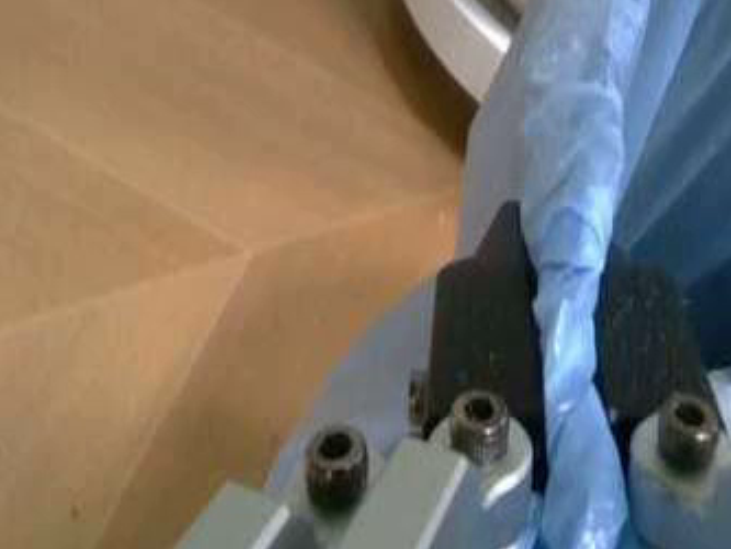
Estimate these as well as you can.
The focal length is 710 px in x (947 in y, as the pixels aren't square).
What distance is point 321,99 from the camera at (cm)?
Its depth is about 57.9cm.
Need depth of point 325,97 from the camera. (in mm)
It's about 581mm away.
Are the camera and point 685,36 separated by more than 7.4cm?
yes
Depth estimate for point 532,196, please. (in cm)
11.0cm or so.
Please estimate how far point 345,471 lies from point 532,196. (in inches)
I'd say 1.7in.
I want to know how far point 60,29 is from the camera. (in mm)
It's about 583mm away.
